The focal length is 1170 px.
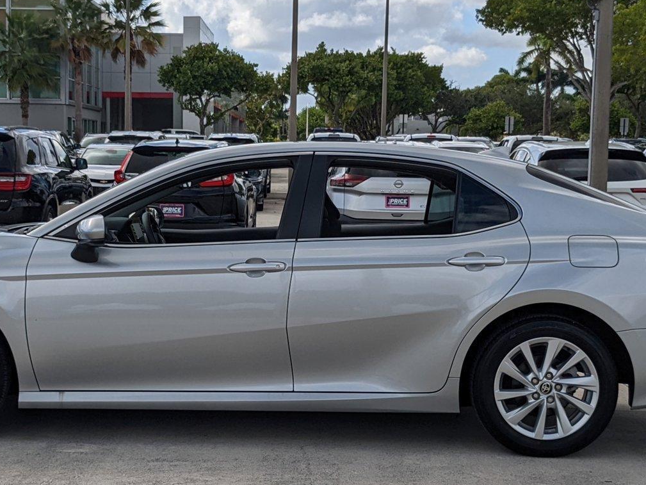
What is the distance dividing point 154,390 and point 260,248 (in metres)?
0.91

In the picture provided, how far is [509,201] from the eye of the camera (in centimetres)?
605

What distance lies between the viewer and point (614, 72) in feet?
193

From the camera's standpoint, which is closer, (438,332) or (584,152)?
(438,332)

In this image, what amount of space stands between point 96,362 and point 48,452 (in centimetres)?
52

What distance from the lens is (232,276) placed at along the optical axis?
19.3 feet

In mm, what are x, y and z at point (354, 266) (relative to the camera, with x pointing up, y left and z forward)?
(-119, -157, 5894)

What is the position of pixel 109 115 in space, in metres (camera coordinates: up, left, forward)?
(7.95, 13.33, 72.85)

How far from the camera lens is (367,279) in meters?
5.88

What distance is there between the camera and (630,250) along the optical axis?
19.5ft

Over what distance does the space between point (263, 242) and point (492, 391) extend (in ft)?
4.51

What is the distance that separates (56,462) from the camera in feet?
18.6

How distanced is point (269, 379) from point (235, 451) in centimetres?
42

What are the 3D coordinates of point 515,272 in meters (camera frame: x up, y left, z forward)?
(-0.15, -0.95, 5.87)

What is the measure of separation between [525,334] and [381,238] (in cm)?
86

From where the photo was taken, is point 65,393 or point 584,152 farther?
point 584,152

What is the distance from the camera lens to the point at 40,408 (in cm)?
598

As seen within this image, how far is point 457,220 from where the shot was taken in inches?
239

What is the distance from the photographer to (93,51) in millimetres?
68604

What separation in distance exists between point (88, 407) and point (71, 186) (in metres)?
10.9
